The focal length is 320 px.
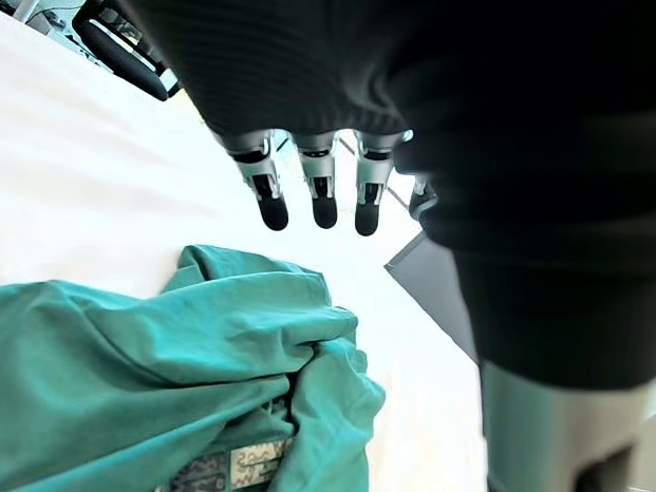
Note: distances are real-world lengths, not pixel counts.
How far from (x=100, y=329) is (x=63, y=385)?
20 millimetres

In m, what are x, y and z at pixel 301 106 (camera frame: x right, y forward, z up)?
(-0.006, 0.079, 0.034)

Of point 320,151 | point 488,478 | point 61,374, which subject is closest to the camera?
point 488,478

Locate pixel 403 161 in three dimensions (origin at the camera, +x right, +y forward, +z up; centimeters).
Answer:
(1.5, 6.3, 1.7)

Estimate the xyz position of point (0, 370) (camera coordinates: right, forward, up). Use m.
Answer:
(-0.092, 0.090, -0.035)

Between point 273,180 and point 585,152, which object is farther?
point 273,180

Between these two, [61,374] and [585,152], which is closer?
[585,152]

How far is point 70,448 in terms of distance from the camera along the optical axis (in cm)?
8.5

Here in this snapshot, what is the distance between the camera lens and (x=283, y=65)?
0.067m

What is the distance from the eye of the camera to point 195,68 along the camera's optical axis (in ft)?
0.231

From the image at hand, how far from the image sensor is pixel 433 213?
6.1 centimetres

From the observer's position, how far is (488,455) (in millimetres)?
65

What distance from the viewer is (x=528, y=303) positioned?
0.168 feet

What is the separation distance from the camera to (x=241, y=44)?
0.063 metres

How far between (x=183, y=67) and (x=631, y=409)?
105 mm

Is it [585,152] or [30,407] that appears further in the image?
[30,407]

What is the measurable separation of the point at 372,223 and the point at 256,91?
0.347 feet

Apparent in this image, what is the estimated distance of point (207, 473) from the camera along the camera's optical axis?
0.355ft

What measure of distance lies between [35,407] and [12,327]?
0.091 ft

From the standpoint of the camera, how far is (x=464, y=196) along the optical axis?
5.4cm

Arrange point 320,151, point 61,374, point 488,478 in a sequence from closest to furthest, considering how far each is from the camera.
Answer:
1. point 488,478
2. point 61,374
3. point 320,151

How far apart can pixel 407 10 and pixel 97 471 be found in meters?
0.122

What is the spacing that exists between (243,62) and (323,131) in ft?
0.092
